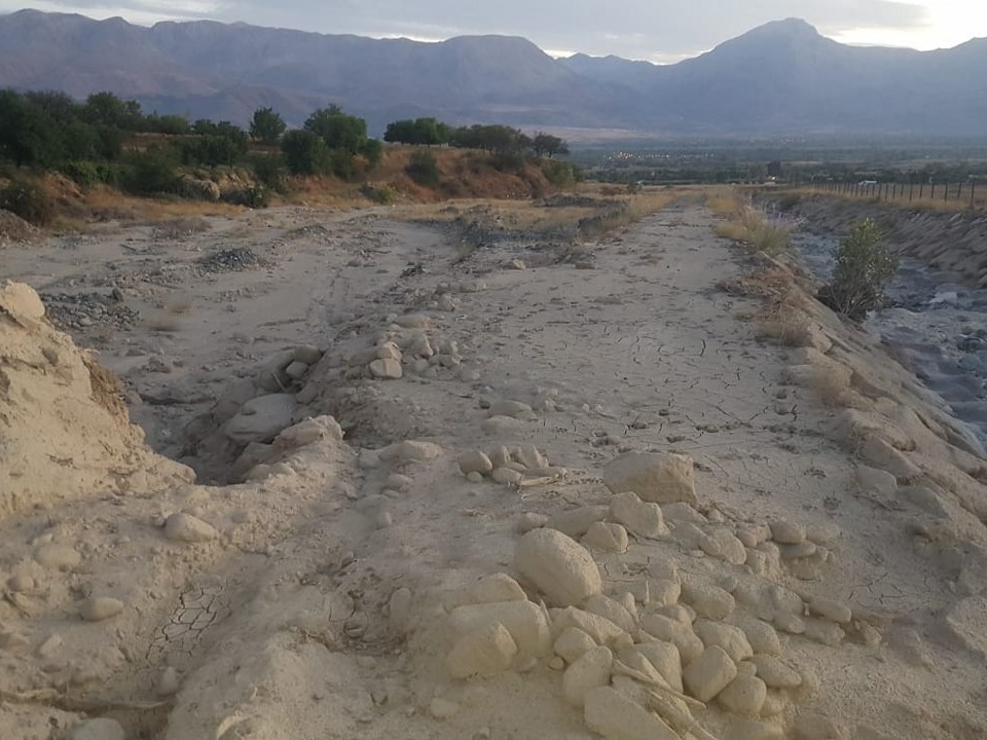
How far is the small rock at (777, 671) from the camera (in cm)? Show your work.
Edge pixels: (753, 656), (798, 688)
True size: about 21.8 cm
Size in the image = sqrt((798 - 753)^2 + (688 - 656)^2) = 55 px
Focal length: about 870 px
Distance from the camera = focal length * true size / size in the image = 870 * 21.8 / 55 = 344.8 cm
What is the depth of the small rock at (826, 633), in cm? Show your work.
Edge pixels: (804, 626), (844, 638)
True size: about 18.8 cm
Size in the image = sqrt((844 - 804)^2 + (638 - 626)^2) = 42 px
Distance from the camera = focal length * true size / size in the image = 870 * 18.8 / 42 = 389.4 cm
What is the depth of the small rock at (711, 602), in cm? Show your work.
Edge pixels: (681, 586), (735, 606)
True size: about 25.4 cm
Size in the image = sqrt((735 - 681)^2 + (606 - 586)^2) = 58 px
Distance from the camera = focal length * true size / size in the image = 870 * 25.4 / 58 = 381.0 cm
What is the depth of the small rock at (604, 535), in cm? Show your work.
Edge pixels: (580, 538), (628, 547)
True size: about 23.7 cm
Size in the image = sqrt((628 - 580)^2 + (547 - 538)^2) = 49 px
Distance from the camera = focal length * true size / size in the image = 870 * 23.7 / 49 = 420.8 cm
